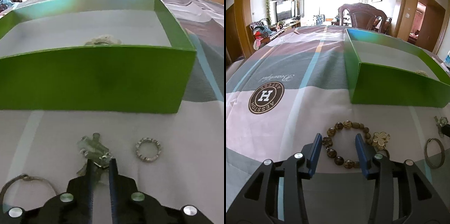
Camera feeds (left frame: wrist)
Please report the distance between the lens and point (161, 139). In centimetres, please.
Approximately 14.8 centimetres.
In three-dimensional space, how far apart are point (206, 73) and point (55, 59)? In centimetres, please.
Straight line: 19.2 centimetres.
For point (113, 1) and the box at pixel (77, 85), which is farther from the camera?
That would be point (113, 1).
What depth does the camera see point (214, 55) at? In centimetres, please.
Its depth is about 23.1 centimetres.
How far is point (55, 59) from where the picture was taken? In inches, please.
The camera is 4.8 inches from point (55, 59).
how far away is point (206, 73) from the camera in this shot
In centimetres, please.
Looks like 20.4 centimetres.
